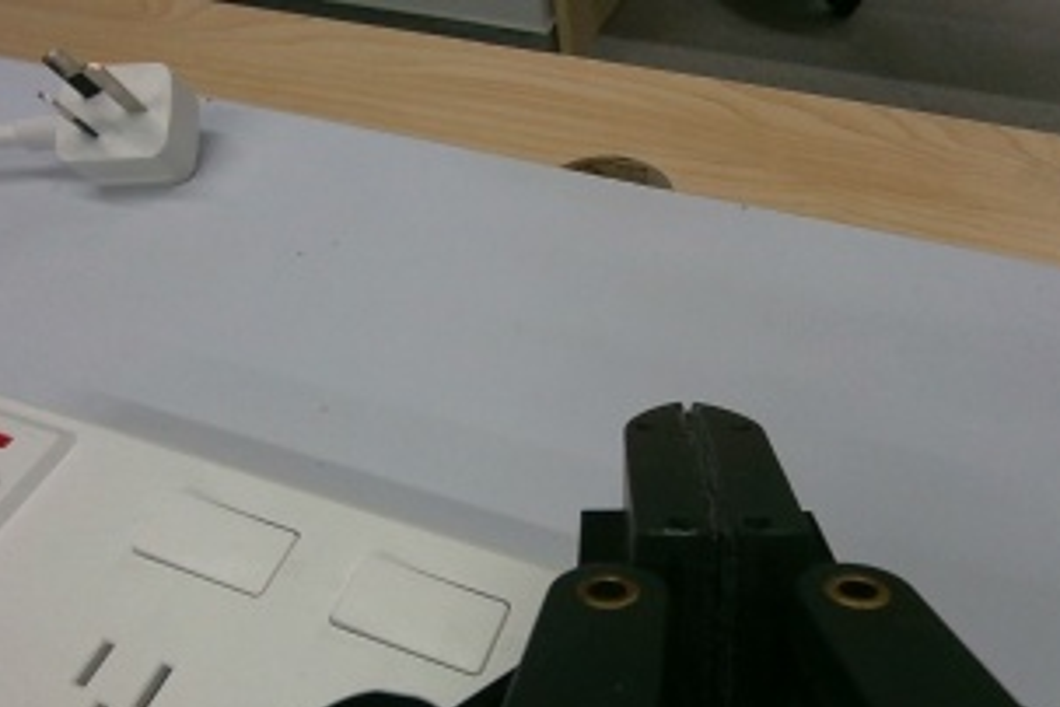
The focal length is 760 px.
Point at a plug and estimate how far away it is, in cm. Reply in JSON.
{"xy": [124, 106], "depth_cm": 23.1}
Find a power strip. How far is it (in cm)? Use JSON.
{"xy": [141, 603], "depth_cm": 13.5}
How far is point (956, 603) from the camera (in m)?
0.155
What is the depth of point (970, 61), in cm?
138.6
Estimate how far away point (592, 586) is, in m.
0.075
